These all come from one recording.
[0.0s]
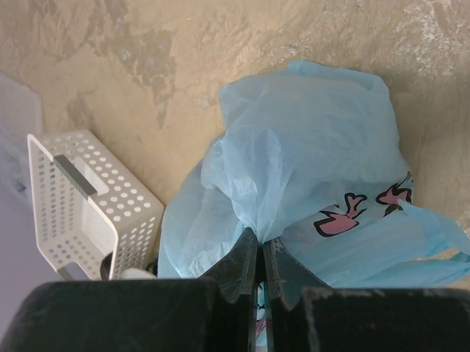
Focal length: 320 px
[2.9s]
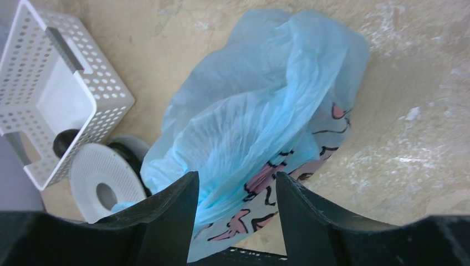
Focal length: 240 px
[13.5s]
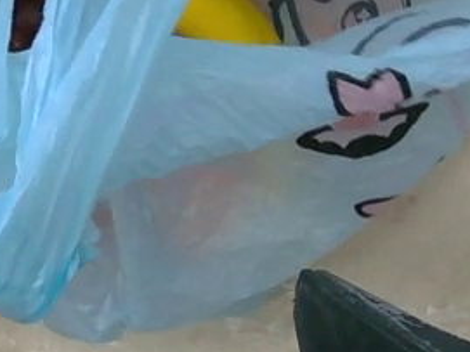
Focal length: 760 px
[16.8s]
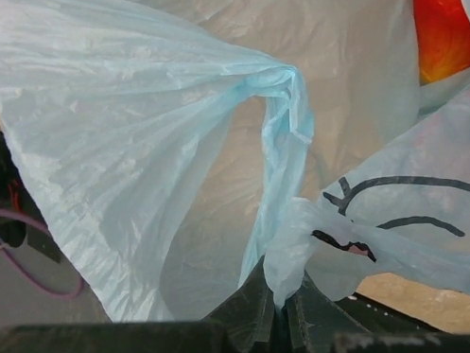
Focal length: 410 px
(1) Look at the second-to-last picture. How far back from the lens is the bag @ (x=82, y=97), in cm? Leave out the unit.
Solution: 17.0
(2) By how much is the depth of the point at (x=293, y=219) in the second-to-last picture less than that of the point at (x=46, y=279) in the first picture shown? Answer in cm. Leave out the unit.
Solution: 49.9
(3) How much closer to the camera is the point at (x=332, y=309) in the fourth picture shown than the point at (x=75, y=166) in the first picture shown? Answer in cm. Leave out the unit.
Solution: 36.2
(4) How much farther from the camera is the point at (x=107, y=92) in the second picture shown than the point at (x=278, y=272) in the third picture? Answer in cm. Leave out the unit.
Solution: 6.2
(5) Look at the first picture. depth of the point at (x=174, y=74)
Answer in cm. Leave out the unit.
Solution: 36.4
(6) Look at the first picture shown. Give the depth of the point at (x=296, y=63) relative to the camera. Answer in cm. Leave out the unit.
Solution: 25.5
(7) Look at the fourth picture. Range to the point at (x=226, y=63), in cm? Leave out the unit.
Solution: 14.9
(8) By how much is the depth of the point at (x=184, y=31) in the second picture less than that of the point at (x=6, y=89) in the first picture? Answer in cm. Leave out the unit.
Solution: 32.4
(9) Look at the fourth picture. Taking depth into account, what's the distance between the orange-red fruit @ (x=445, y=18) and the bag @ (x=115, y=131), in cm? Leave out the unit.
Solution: 17.5
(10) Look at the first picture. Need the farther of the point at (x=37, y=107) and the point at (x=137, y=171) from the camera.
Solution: point at (x=37, y=107)
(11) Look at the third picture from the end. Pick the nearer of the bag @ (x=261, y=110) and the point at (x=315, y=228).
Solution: point at (x=315, y=228)
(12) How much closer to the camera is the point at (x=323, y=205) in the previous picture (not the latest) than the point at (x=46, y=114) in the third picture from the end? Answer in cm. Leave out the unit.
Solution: 24.7
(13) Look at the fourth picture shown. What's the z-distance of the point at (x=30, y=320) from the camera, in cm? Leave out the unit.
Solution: 60.3
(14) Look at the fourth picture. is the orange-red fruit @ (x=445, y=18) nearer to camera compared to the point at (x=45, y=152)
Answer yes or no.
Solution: no
